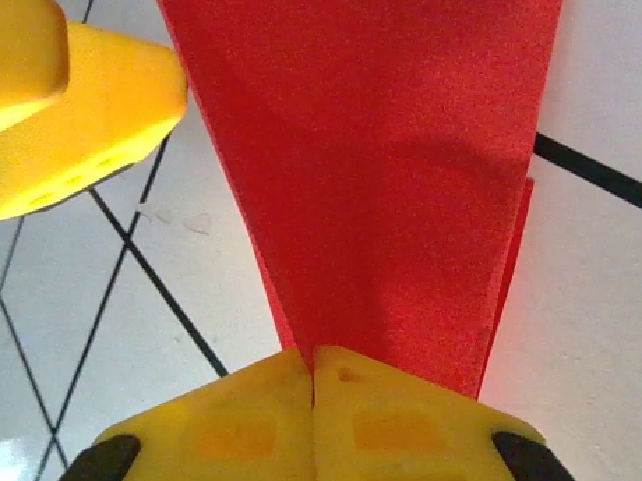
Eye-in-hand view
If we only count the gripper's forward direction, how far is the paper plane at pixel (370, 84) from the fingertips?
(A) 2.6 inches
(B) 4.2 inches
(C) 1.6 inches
C

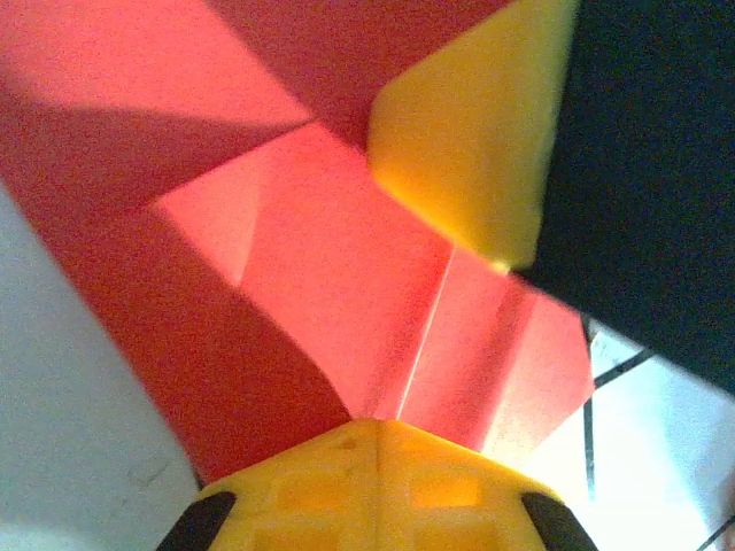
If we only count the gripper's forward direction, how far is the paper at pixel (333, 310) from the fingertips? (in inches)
0.2 inches

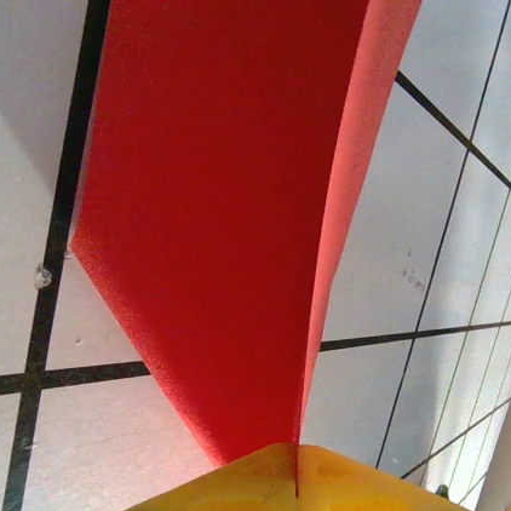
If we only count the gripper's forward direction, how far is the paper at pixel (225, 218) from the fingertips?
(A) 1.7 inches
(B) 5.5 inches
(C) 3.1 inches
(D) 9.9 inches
A

